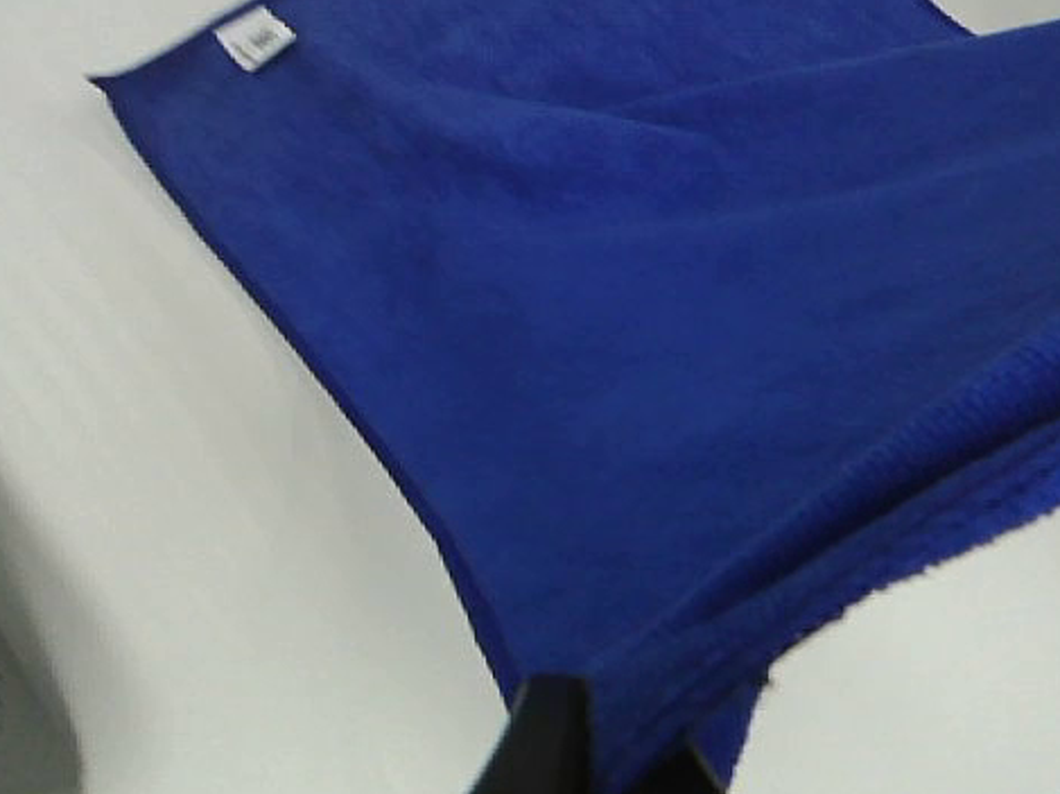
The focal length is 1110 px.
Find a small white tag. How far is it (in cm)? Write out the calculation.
Pixel: (258, 46)
Opposite edges: (230, 54), (277, 19)
Apparent size = √((277 - 230)² + (54 - 19)²) = 59 px
True size ≈ 2.6 cm
Depth = focal length · true size / apparent size = 1110 · 2.6 / 59 = 48.9 cm
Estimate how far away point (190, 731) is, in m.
0.436
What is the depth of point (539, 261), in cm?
44.8
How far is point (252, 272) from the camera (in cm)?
46.7
